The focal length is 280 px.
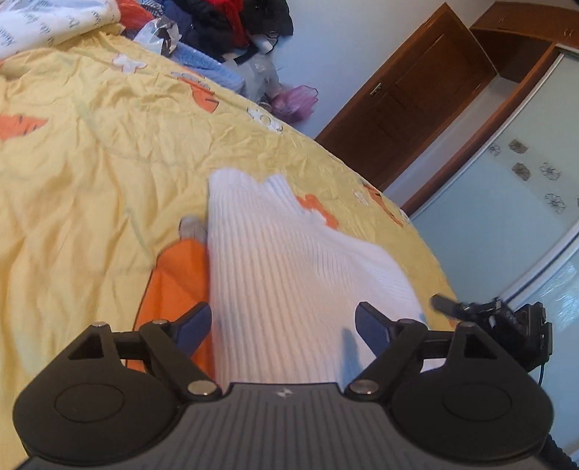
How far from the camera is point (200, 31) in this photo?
1.115 metres

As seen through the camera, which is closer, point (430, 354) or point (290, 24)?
point (430, 354)

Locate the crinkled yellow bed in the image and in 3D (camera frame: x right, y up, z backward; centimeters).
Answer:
(84, 186), at (-16.4, 4.0, -17.4)

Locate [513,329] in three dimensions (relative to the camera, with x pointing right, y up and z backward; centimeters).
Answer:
(24.0, -9.9, -21.0)

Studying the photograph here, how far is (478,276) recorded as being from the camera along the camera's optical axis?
1.006 meters

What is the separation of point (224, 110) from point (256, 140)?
0.088 metres

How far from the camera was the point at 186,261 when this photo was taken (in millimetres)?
206

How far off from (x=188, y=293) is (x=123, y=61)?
0.411 meters

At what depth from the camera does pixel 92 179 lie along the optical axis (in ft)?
0.606

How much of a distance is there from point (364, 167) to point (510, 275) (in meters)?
1.862

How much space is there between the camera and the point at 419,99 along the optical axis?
2.097 meters

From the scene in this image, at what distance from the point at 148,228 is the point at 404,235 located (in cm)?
66.8

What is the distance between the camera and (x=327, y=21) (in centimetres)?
169.6

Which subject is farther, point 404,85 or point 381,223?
point 404,85

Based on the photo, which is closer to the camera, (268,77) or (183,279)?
(183,279)

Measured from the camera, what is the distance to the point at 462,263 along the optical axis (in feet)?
3.663

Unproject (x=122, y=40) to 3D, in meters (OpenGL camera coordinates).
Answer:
(-0.364, 0.433, -0.409)

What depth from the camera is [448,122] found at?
222.4cm
